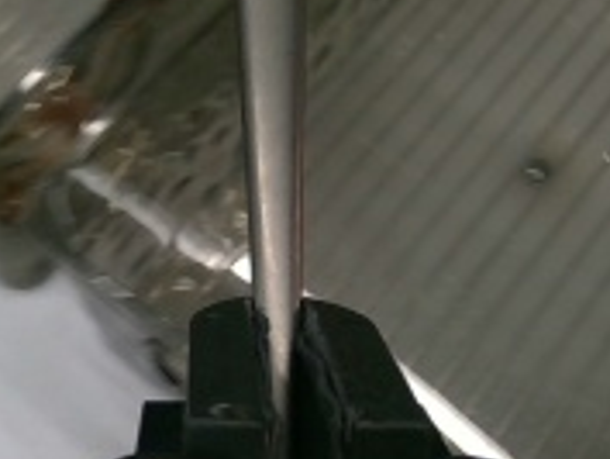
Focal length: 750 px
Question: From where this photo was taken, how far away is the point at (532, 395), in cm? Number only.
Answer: 22.0

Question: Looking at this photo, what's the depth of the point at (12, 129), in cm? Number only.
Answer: 16.7

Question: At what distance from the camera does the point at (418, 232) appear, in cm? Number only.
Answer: 23.9

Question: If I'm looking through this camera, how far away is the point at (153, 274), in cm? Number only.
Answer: 22.7

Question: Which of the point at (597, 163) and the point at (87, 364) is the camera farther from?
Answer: point at (597, 163)

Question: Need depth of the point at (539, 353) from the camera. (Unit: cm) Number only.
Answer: 22.5

